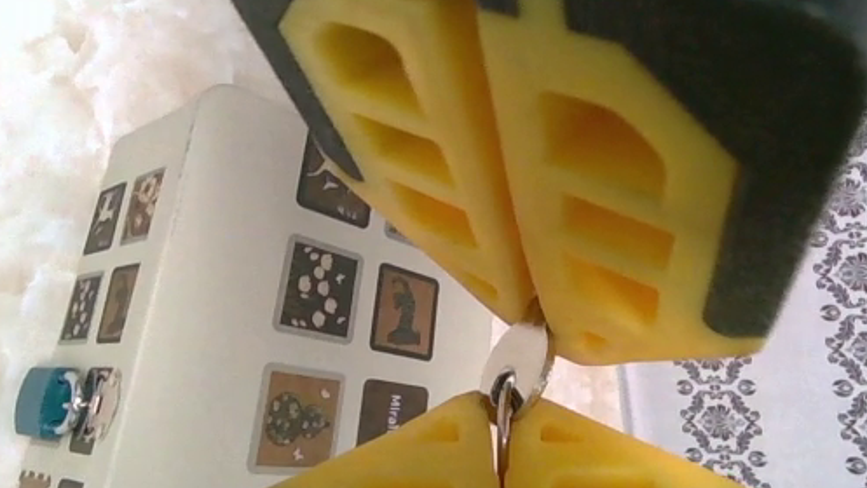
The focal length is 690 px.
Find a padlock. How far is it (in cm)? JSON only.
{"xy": [54, 399], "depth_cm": 24.2}
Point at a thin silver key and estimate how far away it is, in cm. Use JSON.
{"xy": [520, 368], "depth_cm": 8.8}
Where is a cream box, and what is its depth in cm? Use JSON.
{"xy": [211, 257], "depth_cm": 24.7}
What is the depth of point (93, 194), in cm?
29.8
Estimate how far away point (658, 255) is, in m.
0.061
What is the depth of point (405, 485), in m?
0.071
